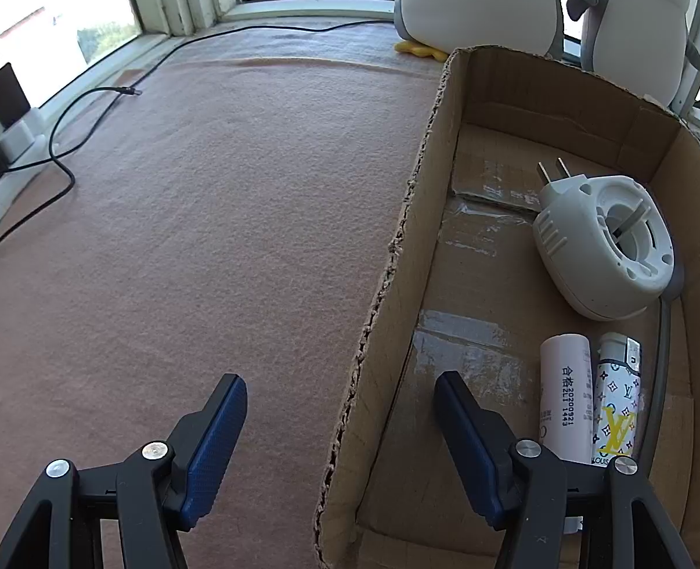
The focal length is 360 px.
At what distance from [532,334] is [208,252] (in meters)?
0.157

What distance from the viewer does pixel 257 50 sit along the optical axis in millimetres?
329

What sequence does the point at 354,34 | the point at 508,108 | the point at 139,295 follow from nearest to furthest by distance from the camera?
1. the point at 139,295
2. the point at 508,108
3. the point at 354,34

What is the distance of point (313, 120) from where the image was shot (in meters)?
0.230

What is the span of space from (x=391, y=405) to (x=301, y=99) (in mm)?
232

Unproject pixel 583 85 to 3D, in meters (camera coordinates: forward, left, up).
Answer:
(0.164, -0.149, 0.126)

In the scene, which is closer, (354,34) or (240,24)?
(354,34)

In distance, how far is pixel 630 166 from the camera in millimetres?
186

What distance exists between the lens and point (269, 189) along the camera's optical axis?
7.58 inches

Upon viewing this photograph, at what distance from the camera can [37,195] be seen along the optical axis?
0.215 m

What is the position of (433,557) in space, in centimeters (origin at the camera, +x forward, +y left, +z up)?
(9.2, -2.9, -9.2)

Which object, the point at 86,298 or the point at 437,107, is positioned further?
the point at 86,298

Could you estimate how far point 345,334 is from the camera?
0.473ft

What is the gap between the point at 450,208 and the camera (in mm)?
175

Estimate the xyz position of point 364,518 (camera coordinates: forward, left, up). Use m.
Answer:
(0.101, -0.005, -0.078)

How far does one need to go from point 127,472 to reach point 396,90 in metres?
0.290

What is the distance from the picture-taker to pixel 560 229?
12.0 cm

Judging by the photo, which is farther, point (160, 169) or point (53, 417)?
point (160, 169)

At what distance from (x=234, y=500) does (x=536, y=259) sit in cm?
16.8

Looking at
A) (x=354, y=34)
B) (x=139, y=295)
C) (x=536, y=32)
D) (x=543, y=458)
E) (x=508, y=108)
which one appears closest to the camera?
(x=543, y=458)

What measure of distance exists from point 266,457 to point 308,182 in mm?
143

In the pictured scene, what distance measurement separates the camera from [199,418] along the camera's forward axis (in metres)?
0.088

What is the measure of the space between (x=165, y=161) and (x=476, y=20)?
29.6cm
